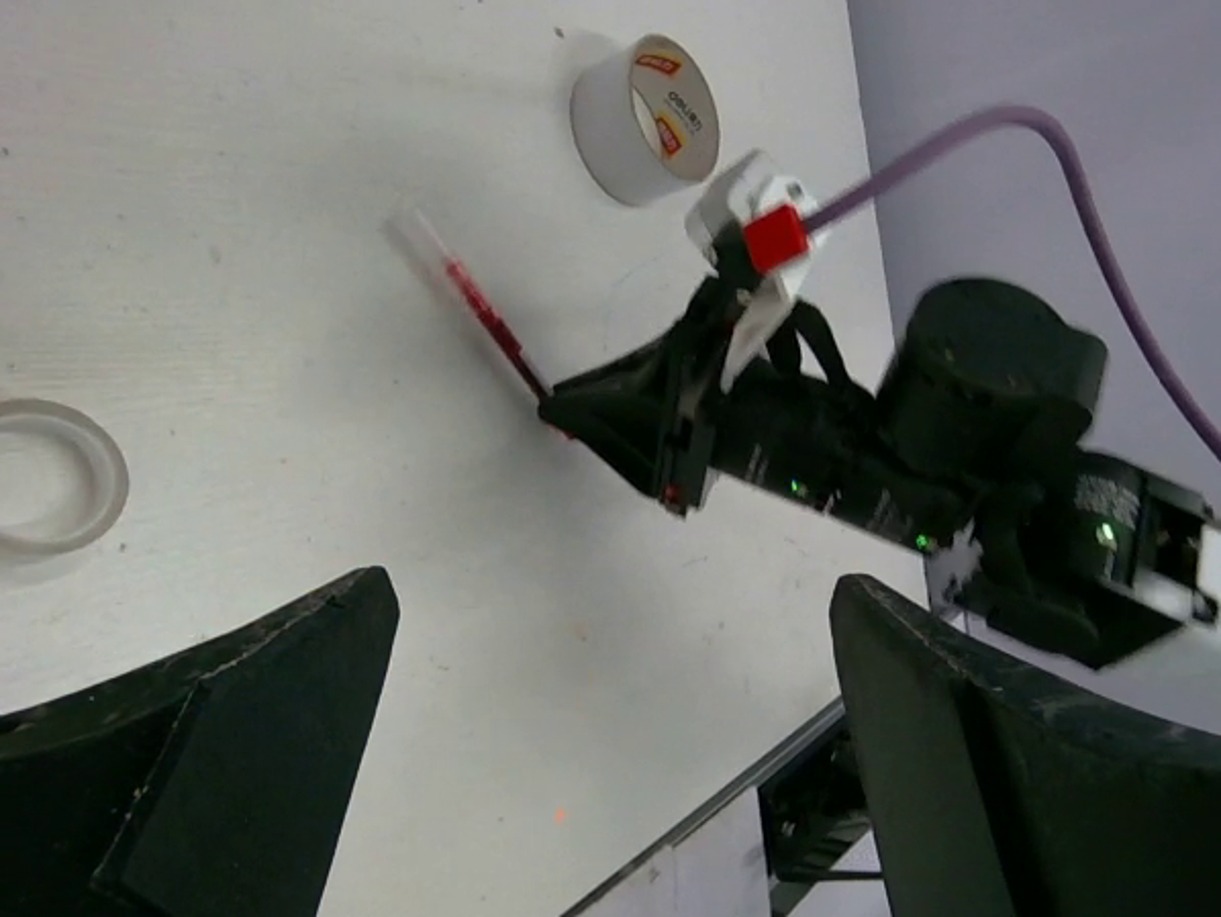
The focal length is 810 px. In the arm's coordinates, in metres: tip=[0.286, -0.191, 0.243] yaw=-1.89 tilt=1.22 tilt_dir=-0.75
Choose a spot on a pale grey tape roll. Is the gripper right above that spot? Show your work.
Pale grey tape roll: at (627, 113)
Where the gripper would land: (168, 593)
Offset right in the image ≈ 0.188 m
Offset up in the image ≈ 0.262 m
Image right, in the arm's axes = (cos(yaw), sin(yaw)) = (cos(-1.89), sin(-1.89)) = (-0.314, -0.949)
Image up, in the arm's axes = (-sin(yaw), cos(yaw)) = (0.949, -0.314)
Move = offset right × image right + offset up × image up = 0.188 × (-0.314, -0.949) + 0.262 × (0.949, -0.314) = (0.190, -0.261) m
Goal = tip + move = (0.286, -0.191) + (0.190, -0.261) = (0.476, -0.452) m
Distance to move = √(0.190² + (-0.261)²) = 0.323 m
Lined up (within 0.02 m)? 0.323 ≥ 0.02, so no
